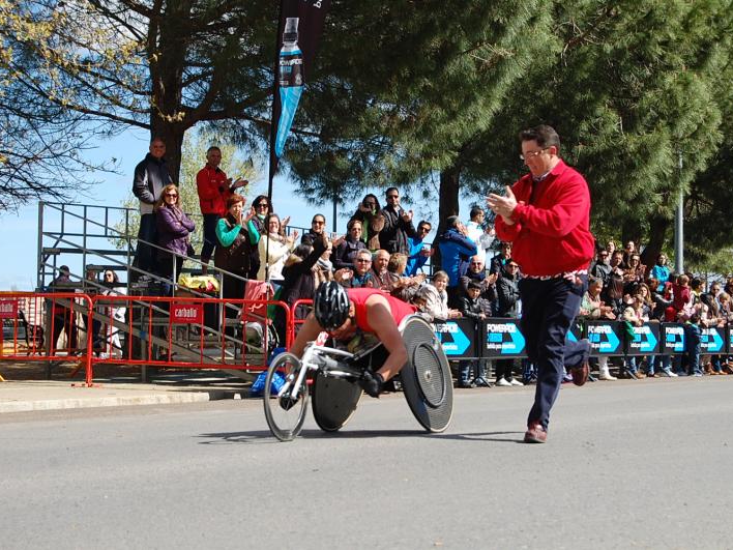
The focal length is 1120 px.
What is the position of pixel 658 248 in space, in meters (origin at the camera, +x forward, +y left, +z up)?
(32.77, -8.55, 0.79)

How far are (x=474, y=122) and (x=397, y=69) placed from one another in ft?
5.55

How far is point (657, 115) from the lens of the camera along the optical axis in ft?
76.3

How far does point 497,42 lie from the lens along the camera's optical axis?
18.2 m

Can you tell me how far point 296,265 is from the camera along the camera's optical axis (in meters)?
14.8

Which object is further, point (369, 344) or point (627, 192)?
point (627, 192)

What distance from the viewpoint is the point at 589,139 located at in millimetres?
23083

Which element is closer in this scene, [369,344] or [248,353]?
[369,344]

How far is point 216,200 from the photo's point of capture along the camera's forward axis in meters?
17.6

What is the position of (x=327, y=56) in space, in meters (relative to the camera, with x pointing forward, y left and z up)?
(18.12, 0.63, 3.52)

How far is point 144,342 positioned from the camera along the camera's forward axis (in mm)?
16246

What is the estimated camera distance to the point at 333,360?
27.3ft

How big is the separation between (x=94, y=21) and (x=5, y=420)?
8.52m

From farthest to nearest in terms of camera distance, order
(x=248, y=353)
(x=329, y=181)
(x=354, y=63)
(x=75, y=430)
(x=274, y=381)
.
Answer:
(x=329, y=181) > (x=354, y=63) > (x=248, y=353) > (x=75, y=430) > (x=274, y=381)

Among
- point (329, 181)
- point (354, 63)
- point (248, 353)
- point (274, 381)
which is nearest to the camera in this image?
point (274, 381)

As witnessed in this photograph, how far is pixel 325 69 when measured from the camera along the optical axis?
18.4 meters

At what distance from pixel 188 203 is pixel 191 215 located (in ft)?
121

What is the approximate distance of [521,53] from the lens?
1853 centimetres

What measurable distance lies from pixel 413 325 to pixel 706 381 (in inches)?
458

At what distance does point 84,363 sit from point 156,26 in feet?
18.2

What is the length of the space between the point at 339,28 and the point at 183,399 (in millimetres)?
7155

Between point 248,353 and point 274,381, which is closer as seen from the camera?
point 274,381

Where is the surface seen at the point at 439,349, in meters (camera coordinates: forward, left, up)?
(9.03, -0.59, -0.60)
